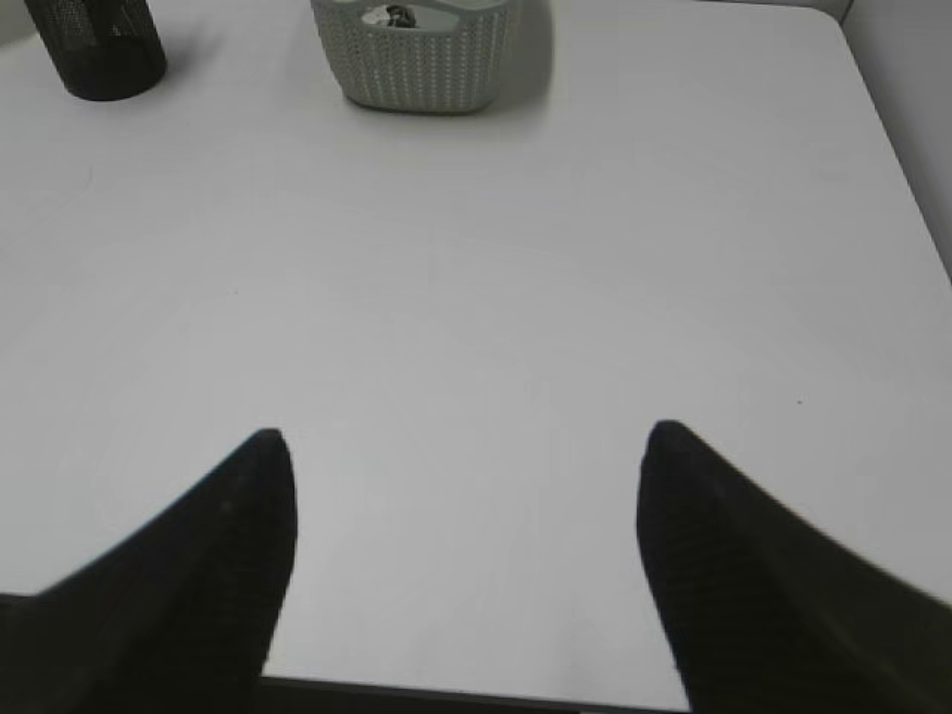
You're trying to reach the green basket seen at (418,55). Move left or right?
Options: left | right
left
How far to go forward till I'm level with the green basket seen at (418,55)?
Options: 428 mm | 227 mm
428 mm
